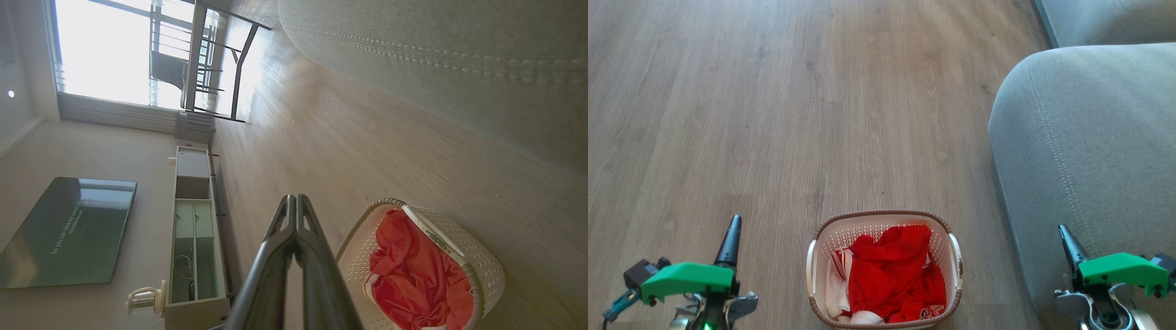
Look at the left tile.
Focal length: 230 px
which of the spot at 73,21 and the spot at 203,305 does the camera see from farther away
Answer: The spot at 73,21
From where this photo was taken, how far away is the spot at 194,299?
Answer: 1.46 metres
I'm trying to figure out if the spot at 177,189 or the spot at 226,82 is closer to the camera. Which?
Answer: The spot at 177,189
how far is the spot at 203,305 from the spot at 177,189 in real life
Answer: 1.20 metres
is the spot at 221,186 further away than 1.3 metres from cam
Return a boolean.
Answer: True
